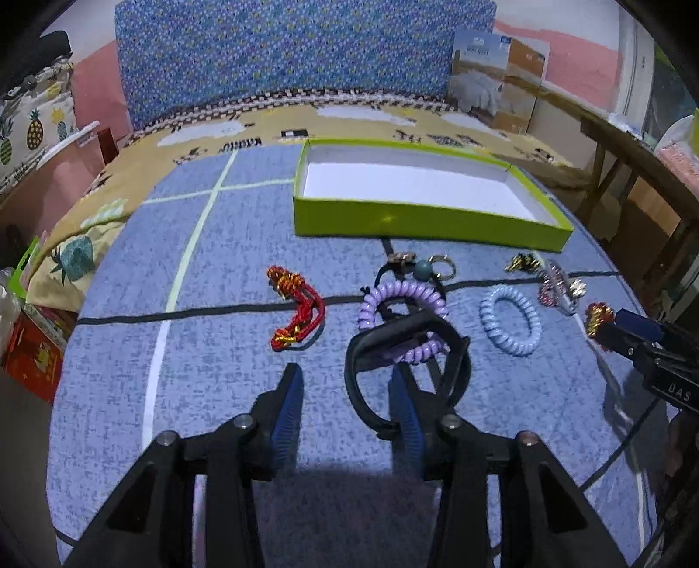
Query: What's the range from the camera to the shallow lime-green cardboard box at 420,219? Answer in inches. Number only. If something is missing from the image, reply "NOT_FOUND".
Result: 7.5
